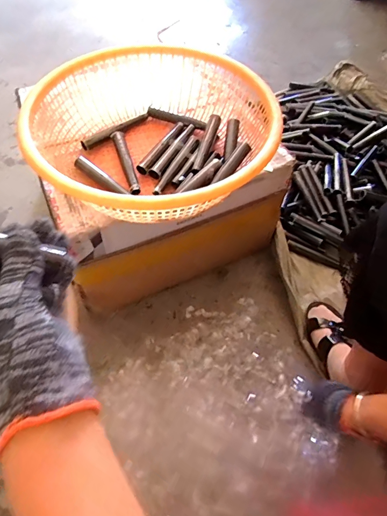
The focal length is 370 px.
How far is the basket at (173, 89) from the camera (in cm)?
64.3
